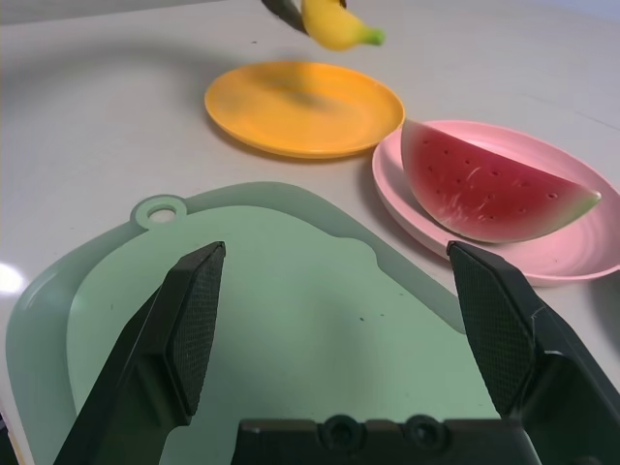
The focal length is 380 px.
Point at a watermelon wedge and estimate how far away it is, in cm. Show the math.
Position in the image: (485, 196)
Endpoints: (403, 164), (562, 226)
Size in pixels = √((562 − 403)² + (226 − 164)²) = 171 px
Real size ≈ 11.0 cm
Distance = focal length × real size ÷ size in pixels = 380 × 11.0 ÷ 171 = 24.4 cm
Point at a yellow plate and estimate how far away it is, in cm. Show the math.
Position in the image: (300, 110)
Endpoints: (206, 105), (403, 115)
Size in pixels = √((403 − 206)² + (115 − 105)²) = 197 px
Real size ≈ 19.9 cm
Distance = focal length × real size ÷ size in pixels = 380 × 19.9 ÷ 197 = 38.4 cm
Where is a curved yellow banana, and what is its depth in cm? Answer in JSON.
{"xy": [330, 24], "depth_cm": 32.5}
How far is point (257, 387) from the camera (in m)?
0.193
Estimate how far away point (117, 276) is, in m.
0.235
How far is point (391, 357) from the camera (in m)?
0.210
